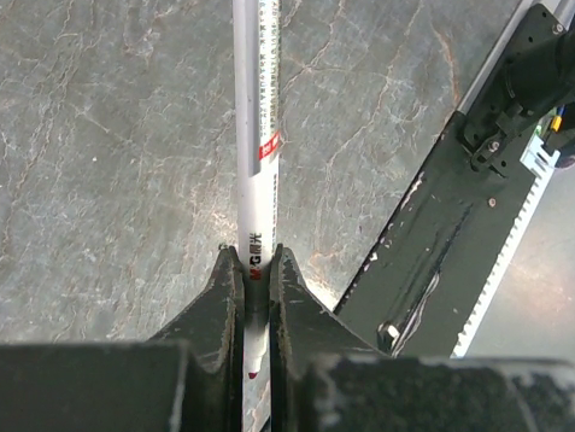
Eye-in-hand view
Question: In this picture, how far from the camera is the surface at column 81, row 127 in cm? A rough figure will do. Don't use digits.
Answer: Thirty-three centimetres

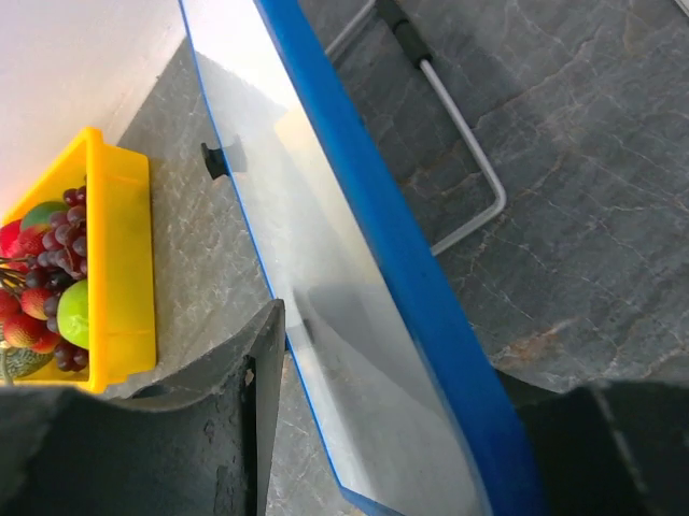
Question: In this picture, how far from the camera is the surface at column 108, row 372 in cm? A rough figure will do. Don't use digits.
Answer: Thirty-six centimetres

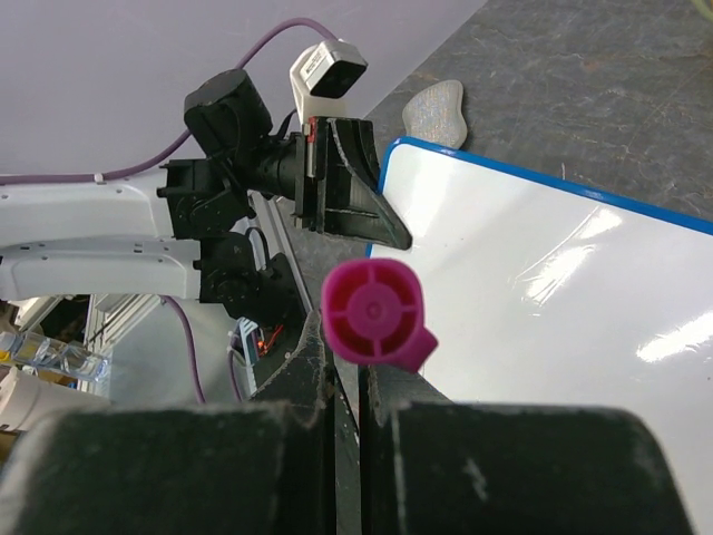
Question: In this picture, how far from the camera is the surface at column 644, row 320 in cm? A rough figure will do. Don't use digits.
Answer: Twenty-five centimetres

